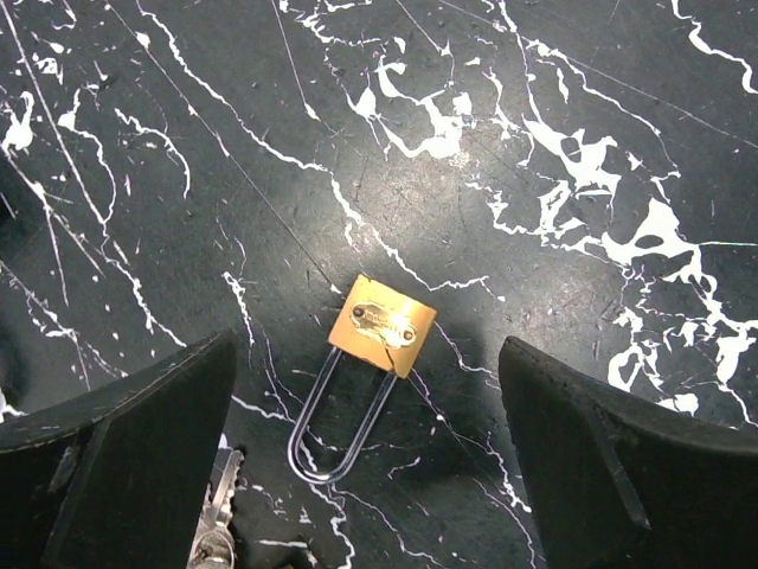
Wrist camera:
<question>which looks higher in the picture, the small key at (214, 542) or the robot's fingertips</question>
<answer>the robot's fingertips</answer>
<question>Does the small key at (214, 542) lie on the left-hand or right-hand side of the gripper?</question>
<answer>left</answer>
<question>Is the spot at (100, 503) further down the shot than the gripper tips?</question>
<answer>yes</answer>
